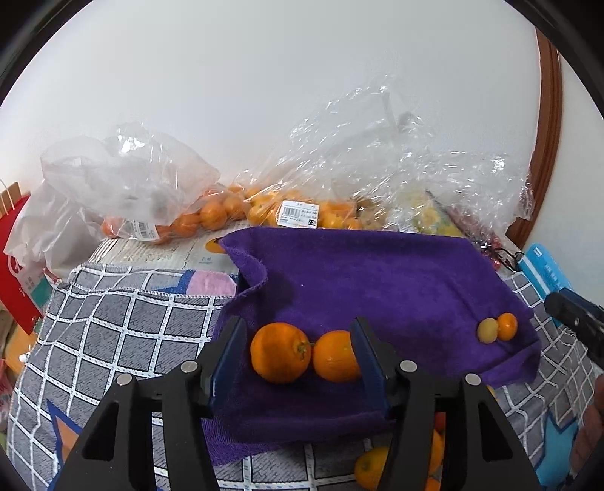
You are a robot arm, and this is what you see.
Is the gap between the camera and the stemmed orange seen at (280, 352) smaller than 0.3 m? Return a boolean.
true
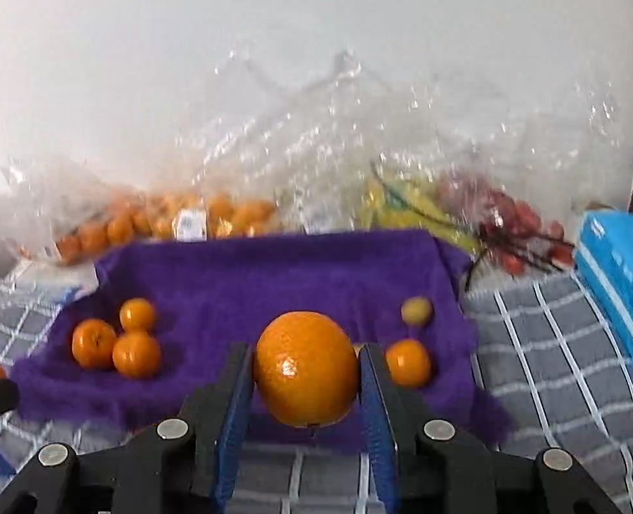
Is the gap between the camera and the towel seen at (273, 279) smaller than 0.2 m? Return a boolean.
false
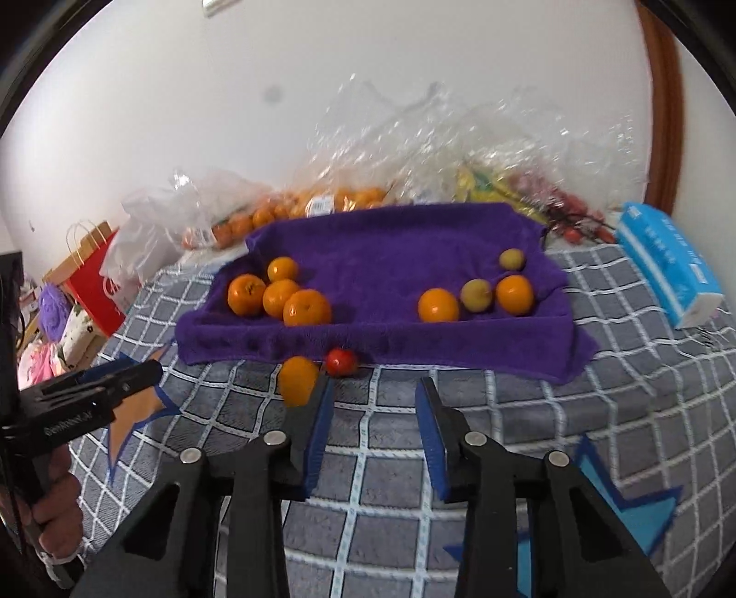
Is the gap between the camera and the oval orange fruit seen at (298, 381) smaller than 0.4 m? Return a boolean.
true
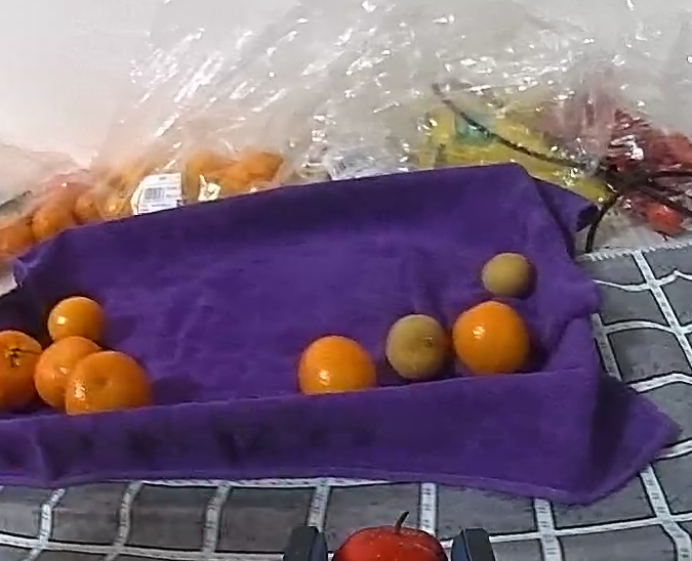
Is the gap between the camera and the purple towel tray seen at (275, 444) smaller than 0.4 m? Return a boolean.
true
